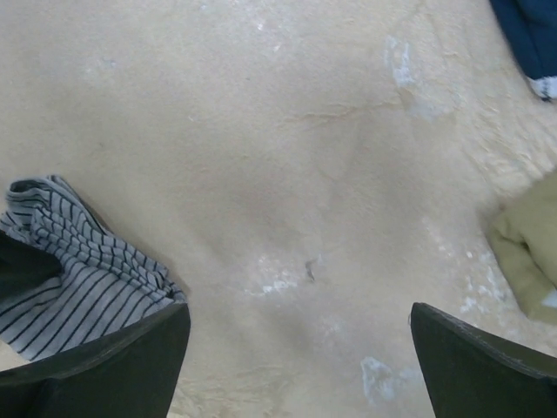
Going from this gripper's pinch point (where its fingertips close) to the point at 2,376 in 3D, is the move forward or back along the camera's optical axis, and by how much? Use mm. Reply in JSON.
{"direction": "back", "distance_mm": 70}

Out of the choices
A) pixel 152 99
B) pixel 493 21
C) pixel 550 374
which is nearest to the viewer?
pixel 550 374

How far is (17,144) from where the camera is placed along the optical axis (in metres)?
0.229

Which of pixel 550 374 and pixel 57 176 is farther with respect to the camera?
pixel 57 176

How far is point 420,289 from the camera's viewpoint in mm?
200

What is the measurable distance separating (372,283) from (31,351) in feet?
0.565

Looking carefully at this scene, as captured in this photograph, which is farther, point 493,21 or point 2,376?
point 493,21

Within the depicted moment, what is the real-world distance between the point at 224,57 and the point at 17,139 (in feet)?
0.435

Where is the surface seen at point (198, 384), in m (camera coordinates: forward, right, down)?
(0.239, -0.050, 0.110)

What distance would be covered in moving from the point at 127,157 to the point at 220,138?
56mm

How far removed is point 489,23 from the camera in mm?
170

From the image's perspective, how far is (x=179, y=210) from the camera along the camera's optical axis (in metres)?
0.218

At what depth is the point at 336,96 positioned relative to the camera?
190 millimetres

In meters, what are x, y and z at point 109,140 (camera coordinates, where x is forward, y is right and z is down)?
(0.217, -0.094, -0.038)

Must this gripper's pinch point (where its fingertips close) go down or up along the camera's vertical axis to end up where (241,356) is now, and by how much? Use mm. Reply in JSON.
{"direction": "down", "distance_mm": 51}

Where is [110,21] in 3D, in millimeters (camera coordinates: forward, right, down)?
(204, -88, -98)

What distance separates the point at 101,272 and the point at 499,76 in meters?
0.227

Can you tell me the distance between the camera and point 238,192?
0.686 ft

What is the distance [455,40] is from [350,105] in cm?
5.8

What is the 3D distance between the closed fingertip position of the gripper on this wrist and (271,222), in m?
0.071

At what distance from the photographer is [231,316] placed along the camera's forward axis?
0.738ft

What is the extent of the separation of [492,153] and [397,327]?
4.16 inches

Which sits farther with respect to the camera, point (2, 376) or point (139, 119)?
point (139, 119)

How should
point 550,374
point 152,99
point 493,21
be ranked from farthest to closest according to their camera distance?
point 152,99 > point 493,21 > point 550,374

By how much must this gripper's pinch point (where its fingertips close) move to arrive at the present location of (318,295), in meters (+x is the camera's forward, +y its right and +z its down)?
(0.067, 0.015, 0.011)

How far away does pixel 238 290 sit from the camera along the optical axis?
221 millimetres

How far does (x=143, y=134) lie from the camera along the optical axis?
0.213 meters
